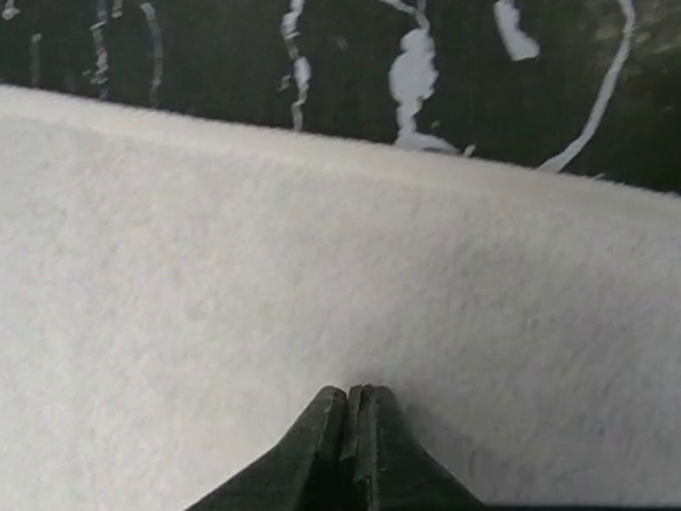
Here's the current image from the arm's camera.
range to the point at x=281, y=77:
6.0 inches
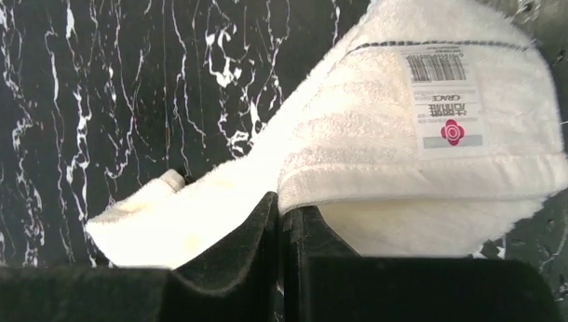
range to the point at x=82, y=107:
16.1 inches
